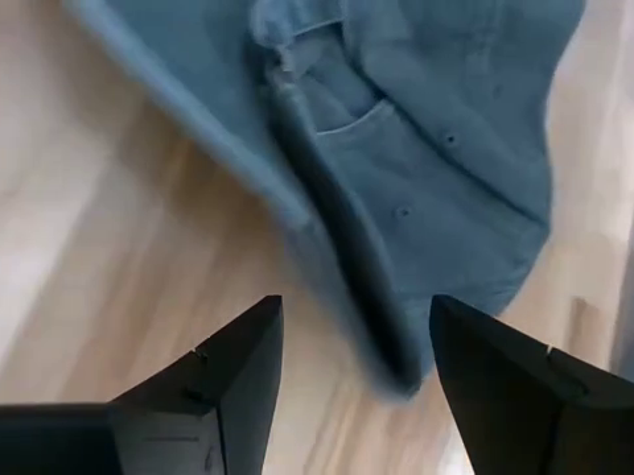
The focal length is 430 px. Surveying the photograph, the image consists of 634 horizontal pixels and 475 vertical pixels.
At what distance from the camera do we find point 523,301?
0.702ft

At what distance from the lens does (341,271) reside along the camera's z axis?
164 millimetres

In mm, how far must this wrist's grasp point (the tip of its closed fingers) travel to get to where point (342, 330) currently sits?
65

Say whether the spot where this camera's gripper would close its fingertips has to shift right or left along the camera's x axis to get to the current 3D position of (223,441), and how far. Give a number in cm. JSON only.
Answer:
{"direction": "left", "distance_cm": 2.6}

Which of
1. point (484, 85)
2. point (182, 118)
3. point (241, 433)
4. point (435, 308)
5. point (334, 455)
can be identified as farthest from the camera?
point (484, 85)

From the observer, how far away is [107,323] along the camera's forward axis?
140 mm

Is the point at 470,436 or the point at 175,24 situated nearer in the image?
the point at 470,436

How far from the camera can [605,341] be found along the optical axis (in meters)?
0.23

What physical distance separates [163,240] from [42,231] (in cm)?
3.6

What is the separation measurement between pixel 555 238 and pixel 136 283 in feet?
0.68

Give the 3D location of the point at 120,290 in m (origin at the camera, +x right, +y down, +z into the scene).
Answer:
(-0.065, 0.018, 0.143)

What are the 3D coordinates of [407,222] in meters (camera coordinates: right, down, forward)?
(0.037, -0.006, 0.175)

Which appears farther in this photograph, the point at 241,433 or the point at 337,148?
the point at 337,148

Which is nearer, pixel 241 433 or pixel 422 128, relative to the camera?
pixel 241 433

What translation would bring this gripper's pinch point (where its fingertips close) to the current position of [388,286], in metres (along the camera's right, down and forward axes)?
(0.015, 0.000, 0.055)

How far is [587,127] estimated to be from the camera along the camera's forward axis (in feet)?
0.82

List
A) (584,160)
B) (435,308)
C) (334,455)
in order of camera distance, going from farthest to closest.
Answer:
(584,160) → (334,455) → (435,308)

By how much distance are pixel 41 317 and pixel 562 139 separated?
26.1 centimetres

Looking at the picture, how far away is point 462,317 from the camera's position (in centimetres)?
8.9

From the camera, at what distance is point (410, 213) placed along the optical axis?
0.577 feet

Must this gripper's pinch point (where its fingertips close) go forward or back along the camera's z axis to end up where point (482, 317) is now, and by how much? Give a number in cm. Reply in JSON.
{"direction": "back", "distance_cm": 1.9}

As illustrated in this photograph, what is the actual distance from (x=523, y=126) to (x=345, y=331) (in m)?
0.13

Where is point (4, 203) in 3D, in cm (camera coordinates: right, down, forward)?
(-9.7, -1.0, 13.3)

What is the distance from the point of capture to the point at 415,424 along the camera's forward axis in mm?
183

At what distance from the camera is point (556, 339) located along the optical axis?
22.1cm

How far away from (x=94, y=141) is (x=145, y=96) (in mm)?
24

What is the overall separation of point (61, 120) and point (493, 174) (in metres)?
0.17
